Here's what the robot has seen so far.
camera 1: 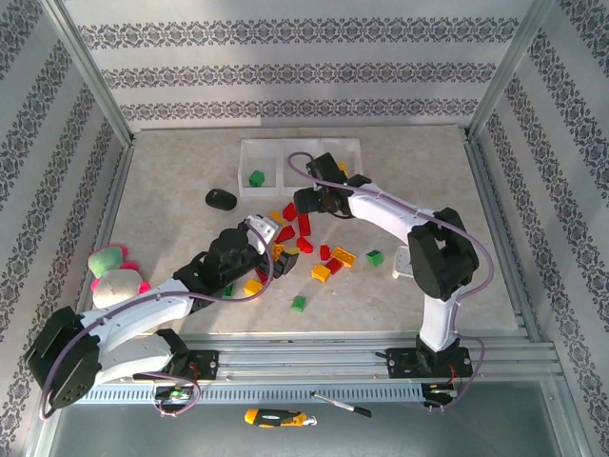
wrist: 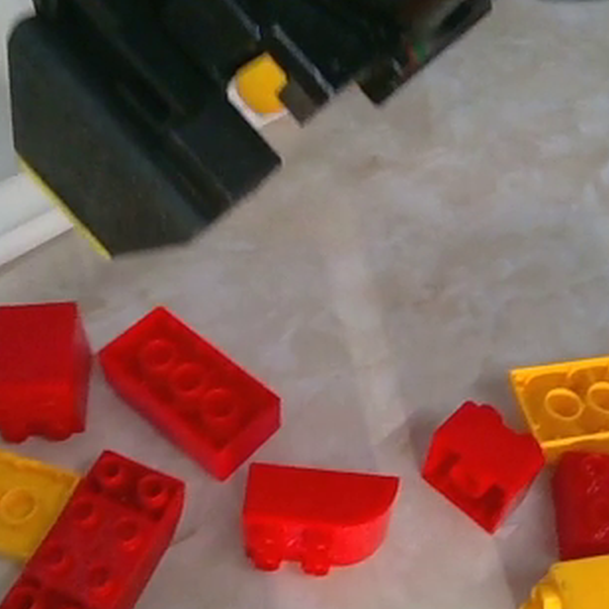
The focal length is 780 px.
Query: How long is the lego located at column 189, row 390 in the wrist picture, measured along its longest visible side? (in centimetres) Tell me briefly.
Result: around 6.7 centimeters
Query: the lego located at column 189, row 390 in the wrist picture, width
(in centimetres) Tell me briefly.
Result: That'd be about 3.5 centimeters.
